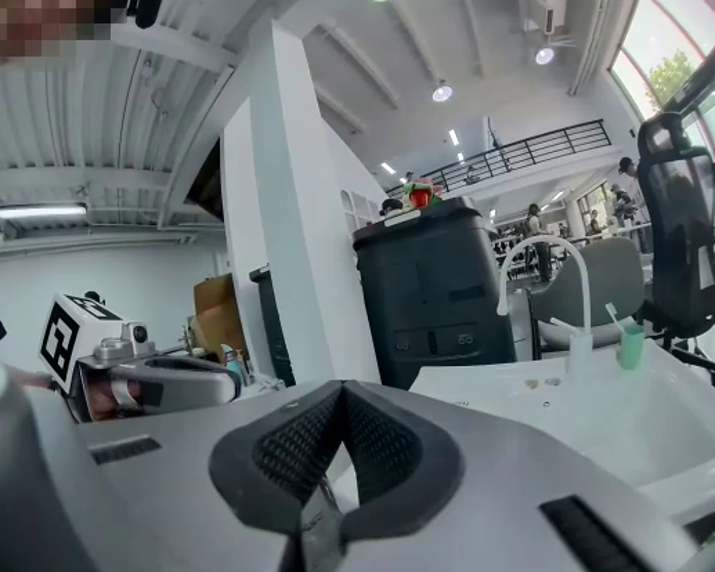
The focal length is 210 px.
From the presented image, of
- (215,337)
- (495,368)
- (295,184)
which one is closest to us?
(495,368)

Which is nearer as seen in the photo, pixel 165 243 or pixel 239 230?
pixel 239 230

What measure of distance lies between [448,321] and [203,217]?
3.918 m

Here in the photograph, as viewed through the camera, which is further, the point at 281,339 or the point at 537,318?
the point at 281,339

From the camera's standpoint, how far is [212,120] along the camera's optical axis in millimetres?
1242

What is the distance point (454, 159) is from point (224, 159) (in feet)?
19.949

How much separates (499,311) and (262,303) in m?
1.228

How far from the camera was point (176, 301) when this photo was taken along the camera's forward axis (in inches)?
116.68

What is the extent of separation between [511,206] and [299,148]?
6.026 m

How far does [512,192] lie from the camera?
14.587 ft

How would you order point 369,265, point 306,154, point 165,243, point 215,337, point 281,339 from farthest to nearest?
point 165,243 → point 215,337 → point 281,339 → point 369,265 → point 306,154

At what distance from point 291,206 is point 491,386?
2.579 feet

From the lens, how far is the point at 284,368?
120.7cm

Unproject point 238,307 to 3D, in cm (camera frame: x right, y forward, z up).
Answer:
(-88.2, 141.8, -16.5)

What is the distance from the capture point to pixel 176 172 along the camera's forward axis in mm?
1650

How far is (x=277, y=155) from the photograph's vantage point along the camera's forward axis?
63.5 cm

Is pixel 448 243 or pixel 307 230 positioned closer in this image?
pixel 307 230

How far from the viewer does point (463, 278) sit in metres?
0.683

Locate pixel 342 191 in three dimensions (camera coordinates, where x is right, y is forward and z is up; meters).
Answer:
(-0.168, 2.246, 1.081)

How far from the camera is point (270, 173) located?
26.08 inches

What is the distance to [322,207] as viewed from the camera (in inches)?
27.61

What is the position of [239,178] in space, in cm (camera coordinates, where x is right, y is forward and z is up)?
(-96.1, 144.9, 87.9)

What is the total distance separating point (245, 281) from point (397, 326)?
1159mm
